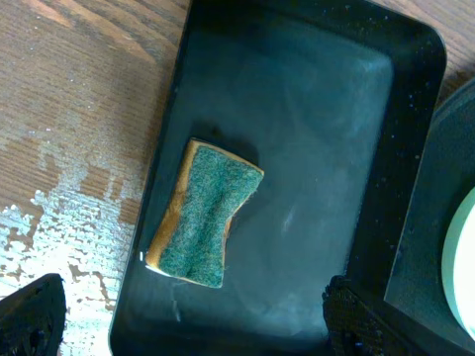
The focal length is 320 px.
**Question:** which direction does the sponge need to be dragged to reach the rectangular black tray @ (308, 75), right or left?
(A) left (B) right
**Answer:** (B)

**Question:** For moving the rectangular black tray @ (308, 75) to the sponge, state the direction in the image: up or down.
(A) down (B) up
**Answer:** (A)

